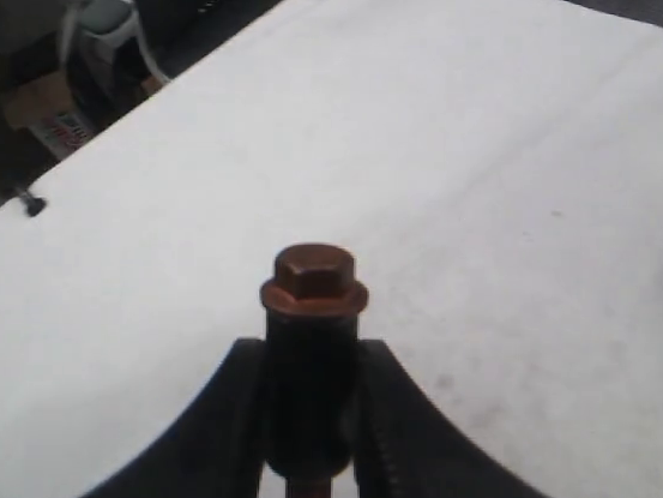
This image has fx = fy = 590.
- What distance is the black cylindrical sleeve @ (311, 397) from the camera at? Reply in plain English.
- The black cylindrical sleeve @ (311, 397) sits 10.8 cm from the camera.
- What distance is the copper-coloured hex-head bolt @ (314, 281) from the camera at? Reply in plain English.
- The copper-coloured hex-head bolt @ (314, 281) sits 10.4 cm from the camera.
- What distance is the point at (22, 219) from the camera at? Reply in plain English.
- The point at (22, 219) sits 61.8 cm from the camera.
- What distance is the point at (83, 232) from the camera at? Reply in plain English.
- The point at (83, 232) sits 56.5 cm from the camera.
- What distance is the point at (66, 15) from the camera at? Reply in plain English.
- The point at (66, 15) sits 170.5 cm from the camera.
- What distance is the point at (431, 467) from the camera at? Reply in plain English.
- The point at (431, 467) sits 7.6 cm from the camera.
- I'm wondering how far the copper-coloured hex-head bolt @ (314, 281) is from the black cylindrical sleeve @ (311, 397). Reply in plain English.
- A straight line from the black cylindrical sleeve @ (311, 397) to the copper-coloured hex-head bolt @ (314, 281) would be 2.1 cm long.
- How far is the point at (240, 360) from me, looking through this camera? Reply in plain English.
- From the viewpoint of this photo, the point at (240, 360) is 10.5 cm away.
